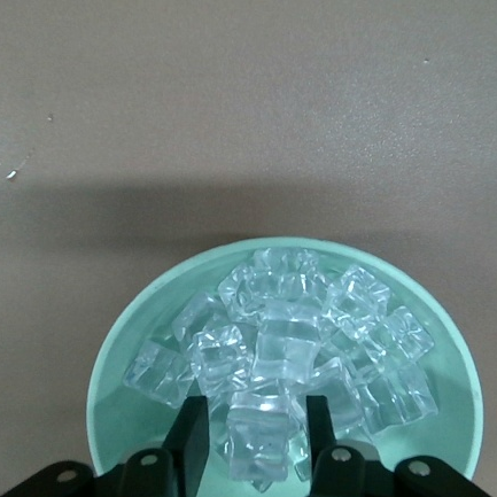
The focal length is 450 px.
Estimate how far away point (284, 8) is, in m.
0.172
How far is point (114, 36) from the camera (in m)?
0.175
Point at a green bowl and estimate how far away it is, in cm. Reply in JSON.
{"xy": [125, 422], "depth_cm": 16.4}
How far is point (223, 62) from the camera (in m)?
0.176
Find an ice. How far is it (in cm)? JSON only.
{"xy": [161, 374], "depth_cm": 16.6}
